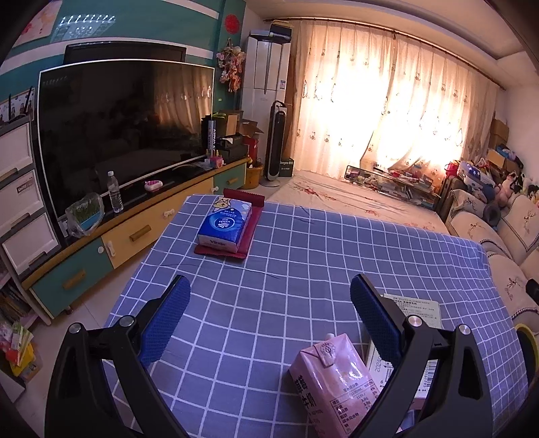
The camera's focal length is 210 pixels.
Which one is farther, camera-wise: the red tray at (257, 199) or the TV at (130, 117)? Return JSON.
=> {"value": "TV"}
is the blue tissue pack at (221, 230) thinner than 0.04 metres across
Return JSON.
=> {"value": false}
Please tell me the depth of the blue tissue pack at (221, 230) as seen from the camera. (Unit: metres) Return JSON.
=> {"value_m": 0.248}
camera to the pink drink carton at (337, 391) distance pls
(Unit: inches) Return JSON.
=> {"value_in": 3.4}
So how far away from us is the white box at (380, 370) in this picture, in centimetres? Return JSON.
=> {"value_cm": 10.8}
